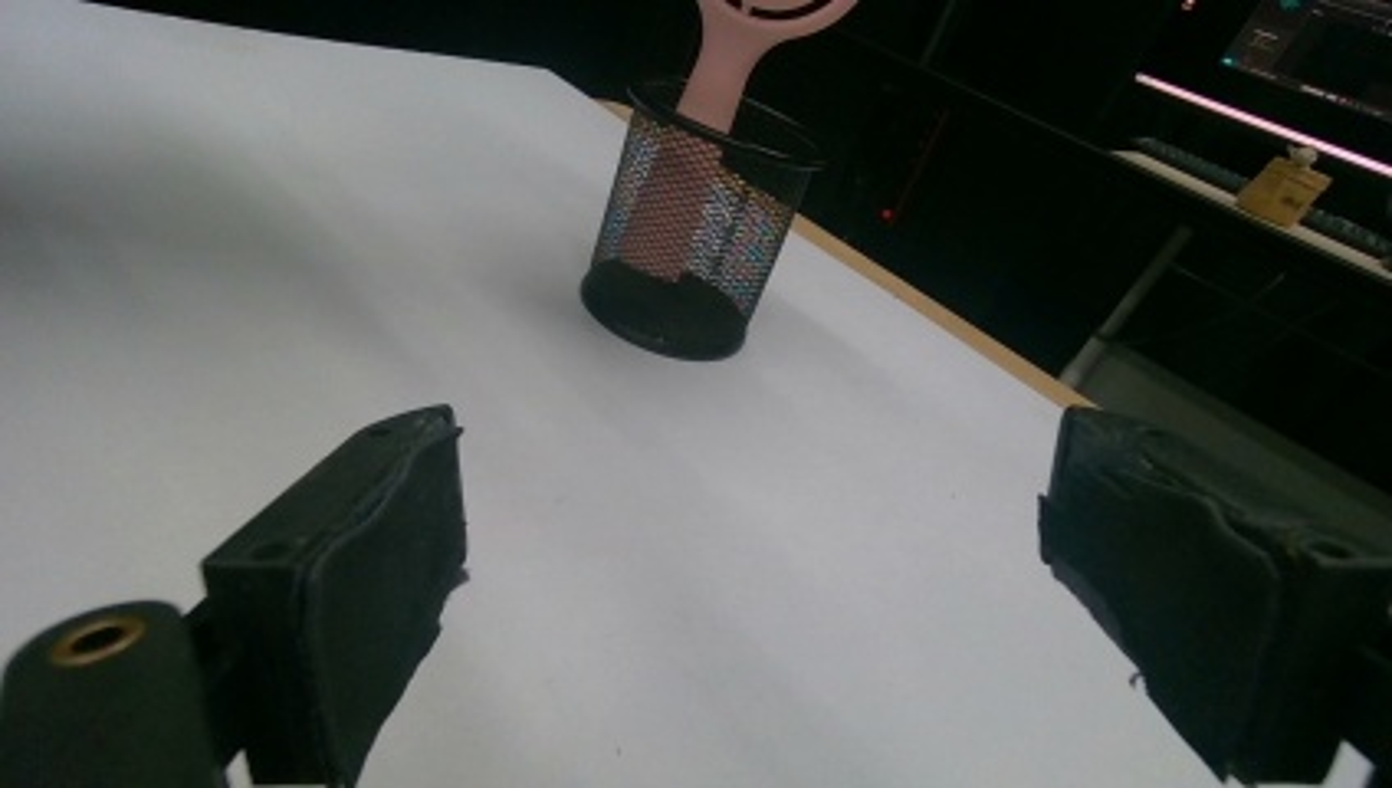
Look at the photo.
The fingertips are 9.9 cm off the tabletop.
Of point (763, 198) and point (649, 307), point (763, 198) is higher.
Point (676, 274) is 3.8 cm above the tabletop.
